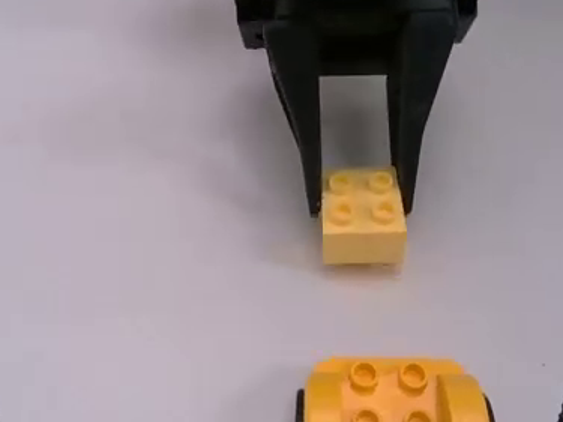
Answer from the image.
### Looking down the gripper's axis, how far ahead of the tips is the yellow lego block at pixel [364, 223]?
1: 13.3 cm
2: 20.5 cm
1

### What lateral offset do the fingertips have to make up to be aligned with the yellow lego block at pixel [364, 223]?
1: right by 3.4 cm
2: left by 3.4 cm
1

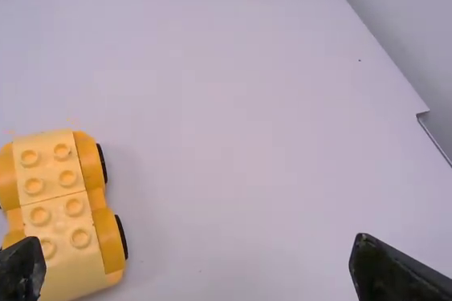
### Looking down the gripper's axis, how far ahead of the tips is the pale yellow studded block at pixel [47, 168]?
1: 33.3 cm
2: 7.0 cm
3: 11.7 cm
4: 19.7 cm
2

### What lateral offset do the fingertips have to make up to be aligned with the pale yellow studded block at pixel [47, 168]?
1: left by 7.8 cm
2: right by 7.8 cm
1

